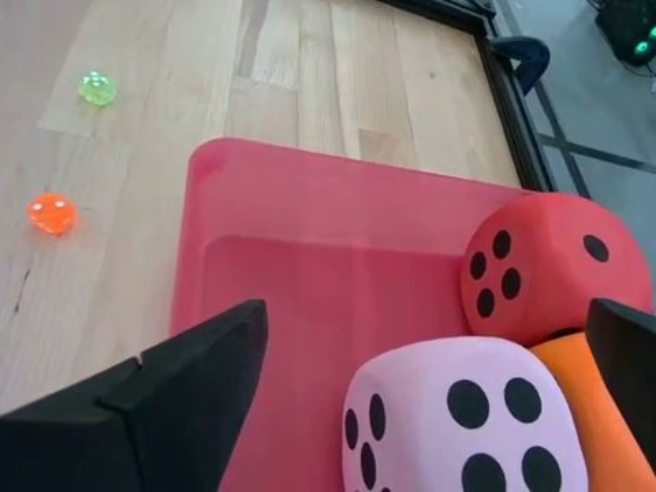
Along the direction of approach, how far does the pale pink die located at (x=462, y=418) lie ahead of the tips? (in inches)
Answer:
1.3 in
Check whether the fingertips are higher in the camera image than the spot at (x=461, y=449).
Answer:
Yes
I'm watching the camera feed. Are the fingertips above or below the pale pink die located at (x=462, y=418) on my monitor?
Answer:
Above
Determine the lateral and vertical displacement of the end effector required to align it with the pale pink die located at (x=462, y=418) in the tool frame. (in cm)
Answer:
1.6 cm right; 6.0 cm down
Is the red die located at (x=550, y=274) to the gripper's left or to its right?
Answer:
Right
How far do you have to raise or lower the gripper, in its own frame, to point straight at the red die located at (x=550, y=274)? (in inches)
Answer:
1.5 in down
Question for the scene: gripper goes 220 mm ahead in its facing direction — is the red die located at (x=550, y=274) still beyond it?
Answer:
No
